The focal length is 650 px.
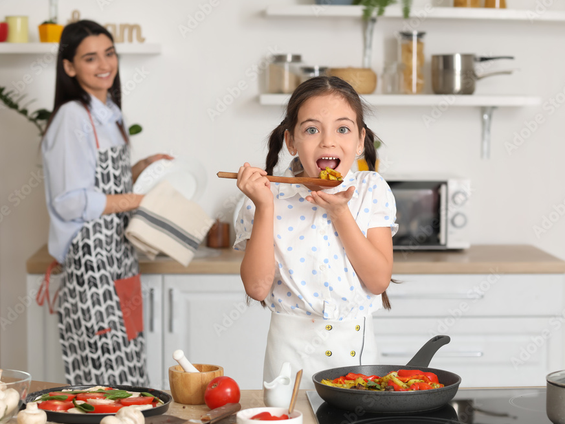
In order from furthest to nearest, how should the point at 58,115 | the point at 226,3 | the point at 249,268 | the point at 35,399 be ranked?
1. the point at 226,3
2. the point at 58,115
3. the point at 249,268
4. the point at 35,399

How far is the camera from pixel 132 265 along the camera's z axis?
2175 mm

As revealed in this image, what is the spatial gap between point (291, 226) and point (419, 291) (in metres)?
1.21

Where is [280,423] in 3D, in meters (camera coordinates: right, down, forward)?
(0.00, 0.26, 0.81)

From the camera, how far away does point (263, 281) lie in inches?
47.2

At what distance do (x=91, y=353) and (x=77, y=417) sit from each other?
1.23 m

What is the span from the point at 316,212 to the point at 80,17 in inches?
71.1

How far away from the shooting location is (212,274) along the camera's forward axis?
231cm

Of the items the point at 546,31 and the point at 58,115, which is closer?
the point at 58,115

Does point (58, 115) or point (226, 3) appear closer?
point (58, 115)

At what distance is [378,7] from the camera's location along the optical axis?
2515 millimetres

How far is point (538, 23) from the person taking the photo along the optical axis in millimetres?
2733

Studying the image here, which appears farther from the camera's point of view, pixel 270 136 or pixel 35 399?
pixel 270 136

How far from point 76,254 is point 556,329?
1675 millimetres

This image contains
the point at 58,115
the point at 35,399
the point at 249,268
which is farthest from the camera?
the point at 58,115

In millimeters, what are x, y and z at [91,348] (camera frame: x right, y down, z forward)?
(-604, 432, 2071)

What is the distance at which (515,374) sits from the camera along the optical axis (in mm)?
2370

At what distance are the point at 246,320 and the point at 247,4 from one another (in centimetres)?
129

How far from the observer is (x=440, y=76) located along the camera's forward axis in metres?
2.57

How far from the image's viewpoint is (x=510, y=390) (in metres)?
1.08

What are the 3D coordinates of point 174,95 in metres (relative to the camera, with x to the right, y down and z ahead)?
(-0.45, -0.48, 2.71)

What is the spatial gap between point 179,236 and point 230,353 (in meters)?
0.48

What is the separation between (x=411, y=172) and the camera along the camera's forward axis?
9.08 ft
